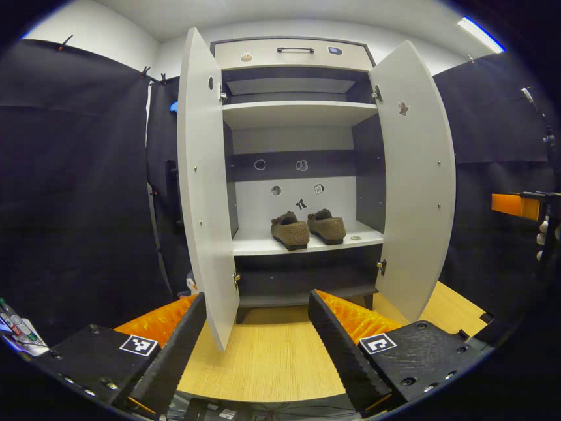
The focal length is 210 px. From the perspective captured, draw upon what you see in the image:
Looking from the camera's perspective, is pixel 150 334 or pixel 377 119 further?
pixel 377 119

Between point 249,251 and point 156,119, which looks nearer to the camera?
point 249,251

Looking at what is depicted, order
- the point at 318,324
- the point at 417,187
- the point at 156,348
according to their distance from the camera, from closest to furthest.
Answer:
the point at 156,348
the point at 318,324
the point at 417,187

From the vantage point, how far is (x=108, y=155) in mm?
671

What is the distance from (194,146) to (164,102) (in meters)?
1.010

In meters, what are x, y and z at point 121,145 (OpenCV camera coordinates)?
(-0.758, -0.353, 0.734)

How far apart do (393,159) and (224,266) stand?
0.531 m

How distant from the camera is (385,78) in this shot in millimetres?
412

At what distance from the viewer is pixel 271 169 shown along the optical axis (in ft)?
2.580

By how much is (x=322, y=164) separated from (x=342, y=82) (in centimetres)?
38.0

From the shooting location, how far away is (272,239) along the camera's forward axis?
0.649 m

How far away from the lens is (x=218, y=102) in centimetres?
43.7

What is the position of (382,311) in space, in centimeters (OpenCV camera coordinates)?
(36.4, 39.7, 58.6)

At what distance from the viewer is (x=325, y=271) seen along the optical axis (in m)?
0.733

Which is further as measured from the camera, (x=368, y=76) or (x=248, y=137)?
(x=248, y=137)

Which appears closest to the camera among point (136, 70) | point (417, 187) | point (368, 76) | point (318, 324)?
point (318, 324)

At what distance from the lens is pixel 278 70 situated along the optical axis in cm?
50.3

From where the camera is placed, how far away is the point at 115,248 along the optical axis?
72.5 centimetres

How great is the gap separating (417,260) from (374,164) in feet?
1.244

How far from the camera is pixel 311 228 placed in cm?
66.1

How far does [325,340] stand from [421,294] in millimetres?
423

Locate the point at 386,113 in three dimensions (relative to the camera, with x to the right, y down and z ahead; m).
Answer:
(0.306, -0.301, 0.472)

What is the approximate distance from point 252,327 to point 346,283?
1.150 feet
